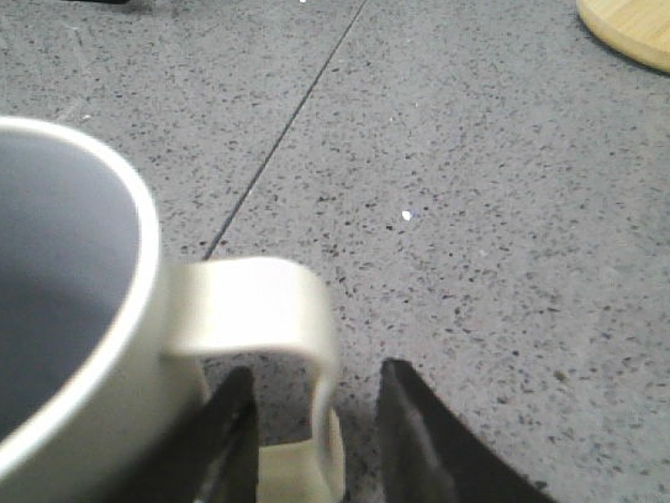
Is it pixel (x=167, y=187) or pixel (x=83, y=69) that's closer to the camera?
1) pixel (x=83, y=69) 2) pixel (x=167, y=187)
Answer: 2
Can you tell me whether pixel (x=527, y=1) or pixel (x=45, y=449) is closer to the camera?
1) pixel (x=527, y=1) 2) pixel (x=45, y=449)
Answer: 2
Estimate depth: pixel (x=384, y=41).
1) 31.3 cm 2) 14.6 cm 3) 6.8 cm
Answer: 1
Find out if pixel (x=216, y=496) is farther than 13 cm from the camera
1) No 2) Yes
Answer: 1
